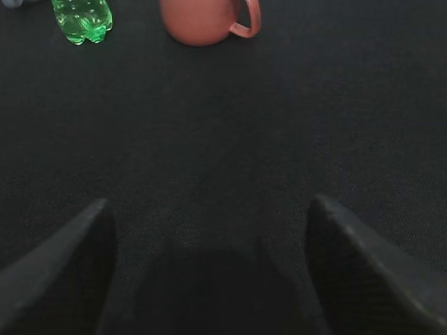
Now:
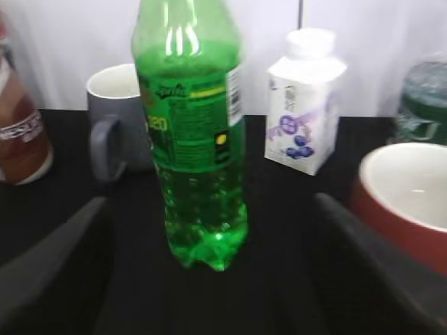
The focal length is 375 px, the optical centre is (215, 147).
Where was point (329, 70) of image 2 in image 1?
out of view
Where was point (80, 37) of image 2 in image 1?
out of view
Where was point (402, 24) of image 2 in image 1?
out of view
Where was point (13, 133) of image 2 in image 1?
out of view
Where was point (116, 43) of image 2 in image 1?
out of view
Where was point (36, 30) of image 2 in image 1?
out of view
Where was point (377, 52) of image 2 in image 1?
out of view
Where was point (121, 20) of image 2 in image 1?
out of view
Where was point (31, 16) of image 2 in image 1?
out of view
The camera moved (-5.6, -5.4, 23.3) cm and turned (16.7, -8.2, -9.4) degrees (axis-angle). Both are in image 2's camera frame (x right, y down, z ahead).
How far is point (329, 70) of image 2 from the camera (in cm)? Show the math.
Same point in image 1: out of view, so can't triangulate
Estimated depth: about 33.5 cm
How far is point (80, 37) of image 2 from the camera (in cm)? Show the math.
Same point in image 1: out of view, so can't triangulate
Estimated depth: about 53.4 cm
